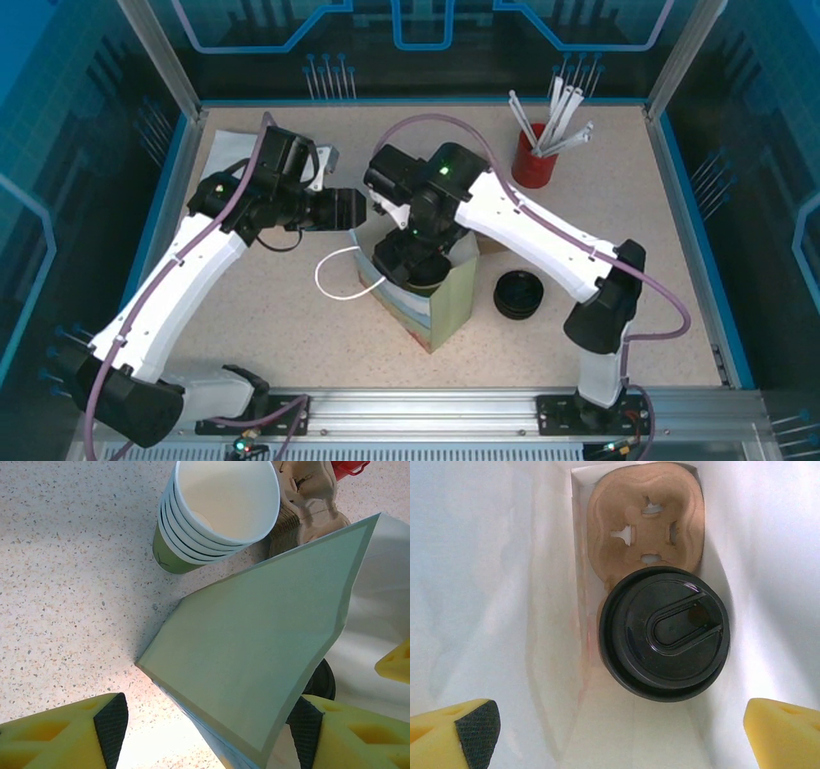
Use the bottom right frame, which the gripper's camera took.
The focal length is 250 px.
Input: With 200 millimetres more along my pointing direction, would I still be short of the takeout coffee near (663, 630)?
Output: No.
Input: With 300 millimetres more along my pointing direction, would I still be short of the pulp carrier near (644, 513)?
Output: No.
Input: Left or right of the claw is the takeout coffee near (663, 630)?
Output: right
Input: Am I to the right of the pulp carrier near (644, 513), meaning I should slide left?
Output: No.
